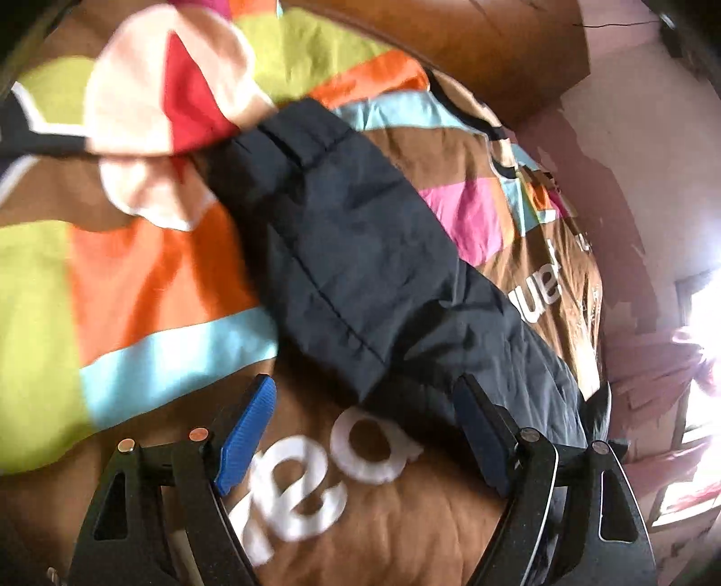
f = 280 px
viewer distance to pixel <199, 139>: 10.4 centimeters.
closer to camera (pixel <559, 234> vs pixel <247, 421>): Pixel <247, 421>.
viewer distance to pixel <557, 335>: 30.7 centimeters.
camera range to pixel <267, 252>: 12.3 centimeters.
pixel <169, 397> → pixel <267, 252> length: 8.2 centimeters.
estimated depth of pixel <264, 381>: 10.3 centimeters.
